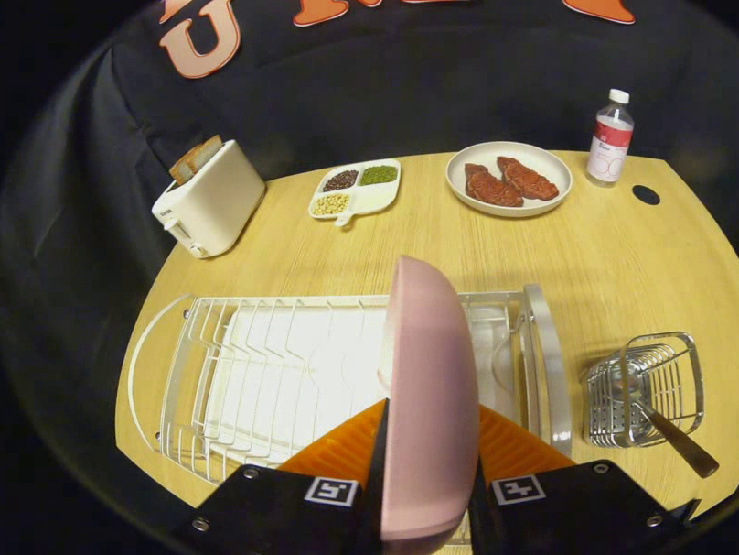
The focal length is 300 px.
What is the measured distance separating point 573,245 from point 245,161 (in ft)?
1.91

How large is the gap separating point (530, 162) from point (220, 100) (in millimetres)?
684

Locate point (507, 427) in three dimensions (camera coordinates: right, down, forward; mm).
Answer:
(52, 69, 96)

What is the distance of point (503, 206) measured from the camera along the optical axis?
353 millimetres

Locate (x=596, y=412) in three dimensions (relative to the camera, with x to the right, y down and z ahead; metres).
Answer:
(0.177, 0.128, 0.166)

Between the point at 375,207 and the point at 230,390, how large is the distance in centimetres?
34.8

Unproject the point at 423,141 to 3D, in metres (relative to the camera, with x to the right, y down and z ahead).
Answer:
(0.100, -0.321, 0.550)

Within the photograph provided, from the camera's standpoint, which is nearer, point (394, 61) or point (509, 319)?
point (509, 319)

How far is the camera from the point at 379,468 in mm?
79

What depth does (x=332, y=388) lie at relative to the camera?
286 mm

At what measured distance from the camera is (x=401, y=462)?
0.226ft

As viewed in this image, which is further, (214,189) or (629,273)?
(214,189)

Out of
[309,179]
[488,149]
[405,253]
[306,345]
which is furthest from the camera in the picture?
[309,179]

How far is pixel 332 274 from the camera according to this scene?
390 mm

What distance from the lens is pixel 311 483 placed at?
0.07 m

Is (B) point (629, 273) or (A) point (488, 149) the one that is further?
(A) point (488, 149)

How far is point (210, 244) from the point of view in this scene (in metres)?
0.47

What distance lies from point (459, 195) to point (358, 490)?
39.3cm

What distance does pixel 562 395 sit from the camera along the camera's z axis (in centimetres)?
12.6

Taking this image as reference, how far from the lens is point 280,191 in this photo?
1.880 ft

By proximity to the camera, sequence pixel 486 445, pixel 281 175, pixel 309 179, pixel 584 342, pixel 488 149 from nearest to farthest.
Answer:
1. pixel 486 445
2. pixel 584 342
3. pixel 488 149
4. pixel 309 179
5. pixel 281 175

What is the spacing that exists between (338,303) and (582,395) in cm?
25.7

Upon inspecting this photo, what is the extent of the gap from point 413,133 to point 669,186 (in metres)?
0.53
